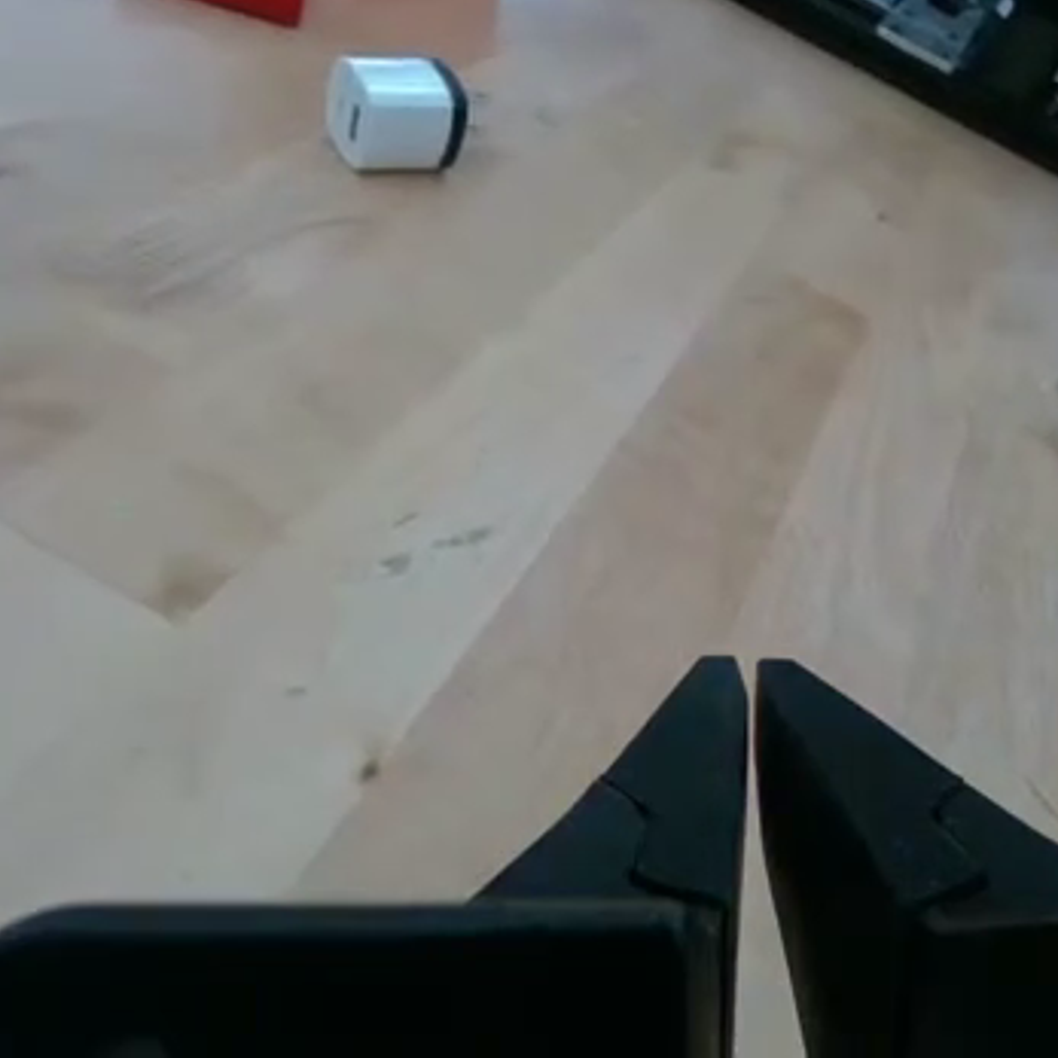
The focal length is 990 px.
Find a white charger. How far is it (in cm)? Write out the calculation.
Position in the image: (397, 102)
Edges: (327, 114), (468, 114)
Apparent size = 468 - 327 = 141 px
Real size ~ 4.3 cm
Depth = focal length * real size / apparent size = 990 * 4.3 / 141 = 30.2 cm
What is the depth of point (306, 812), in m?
0.167
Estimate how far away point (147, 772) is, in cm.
16.2
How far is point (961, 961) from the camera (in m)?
0.053
